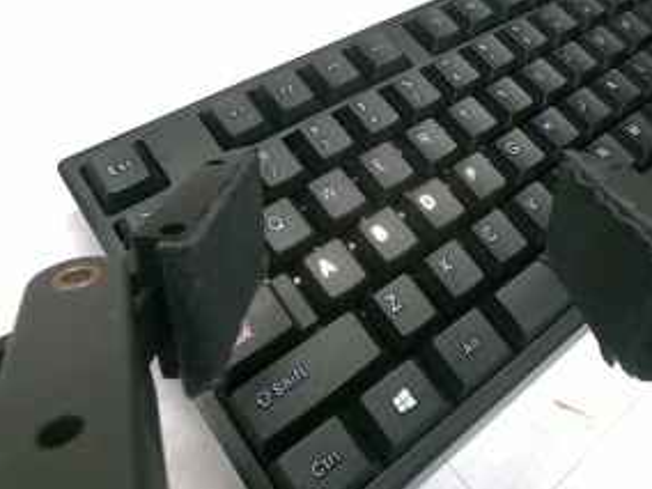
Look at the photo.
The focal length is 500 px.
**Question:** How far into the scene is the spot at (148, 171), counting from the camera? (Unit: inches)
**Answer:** Around 5.9 in.

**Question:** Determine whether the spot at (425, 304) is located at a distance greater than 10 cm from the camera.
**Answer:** yep

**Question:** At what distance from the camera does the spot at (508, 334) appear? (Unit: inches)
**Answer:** Maybe 5.4 in.

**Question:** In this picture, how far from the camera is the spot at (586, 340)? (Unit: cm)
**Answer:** I'd estimate 15.0 cm.

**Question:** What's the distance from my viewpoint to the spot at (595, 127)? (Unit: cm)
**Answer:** I'd say 17.1 cm.

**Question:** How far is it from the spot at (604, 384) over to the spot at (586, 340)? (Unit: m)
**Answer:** Straight line: 0.014 m.

